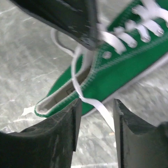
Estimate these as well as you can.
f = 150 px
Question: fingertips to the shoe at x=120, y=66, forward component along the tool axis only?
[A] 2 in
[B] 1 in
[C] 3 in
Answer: A

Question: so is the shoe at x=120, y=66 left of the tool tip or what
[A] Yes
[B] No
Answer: B

